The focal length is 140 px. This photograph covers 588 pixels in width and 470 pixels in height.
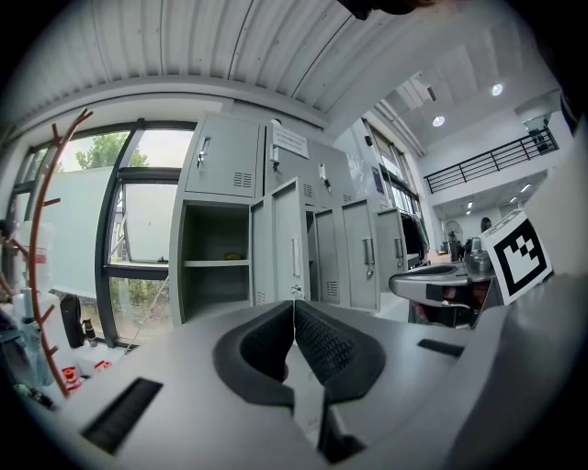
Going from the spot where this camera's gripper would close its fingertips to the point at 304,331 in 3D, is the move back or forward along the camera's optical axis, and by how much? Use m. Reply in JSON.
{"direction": "back", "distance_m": 0.021}

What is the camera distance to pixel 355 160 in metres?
1.04

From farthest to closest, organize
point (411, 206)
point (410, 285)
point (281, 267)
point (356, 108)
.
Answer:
point (411, 206) > point (356, 108) > point (281, 267) > point (410, 285)

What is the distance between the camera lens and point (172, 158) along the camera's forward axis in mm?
1049

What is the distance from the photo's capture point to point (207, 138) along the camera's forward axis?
1.552 ft

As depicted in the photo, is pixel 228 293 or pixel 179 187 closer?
pixel 179 187

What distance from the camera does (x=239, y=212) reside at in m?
0.59

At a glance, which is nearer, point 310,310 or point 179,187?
point 310,310

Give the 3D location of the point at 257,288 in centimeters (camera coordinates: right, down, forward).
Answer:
(-12.3, 19.6, 45.9)

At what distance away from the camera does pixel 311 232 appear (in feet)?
2.10

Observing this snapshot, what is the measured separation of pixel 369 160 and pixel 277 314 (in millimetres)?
2661

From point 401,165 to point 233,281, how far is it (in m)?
5.97

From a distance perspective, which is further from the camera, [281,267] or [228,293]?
[228,293]

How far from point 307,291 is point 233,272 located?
586 mm

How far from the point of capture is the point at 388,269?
61.1 centimetres

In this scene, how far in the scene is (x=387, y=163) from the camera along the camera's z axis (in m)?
3.30

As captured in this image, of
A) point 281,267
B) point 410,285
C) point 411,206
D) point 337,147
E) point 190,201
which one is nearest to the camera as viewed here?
point 410,285

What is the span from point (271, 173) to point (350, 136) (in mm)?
2169

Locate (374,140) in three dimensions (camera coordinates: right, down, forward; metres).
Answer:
(2.211, -2.504, 3.070)

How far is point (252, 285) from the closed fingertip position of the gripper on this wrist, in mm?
416

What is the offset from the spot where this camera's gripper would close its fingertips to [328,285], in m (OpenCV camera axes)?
(0.146, 0.174, 0.464)

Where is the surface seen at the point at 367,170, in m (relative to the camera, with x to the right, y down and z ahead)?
(0.664, -0.562, 1.105)

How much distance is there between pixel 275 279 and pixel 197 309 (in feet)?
1.31

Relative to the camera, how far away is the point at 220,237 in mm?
766

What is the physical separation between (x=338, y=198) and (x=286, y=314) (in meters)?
0.75

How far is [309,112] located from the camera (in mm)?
1370

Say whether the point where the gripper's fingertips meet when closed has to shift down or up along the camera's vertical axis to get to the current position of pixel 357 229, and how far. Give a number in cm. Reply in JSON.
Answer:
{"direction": "up", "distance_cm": 6.4}
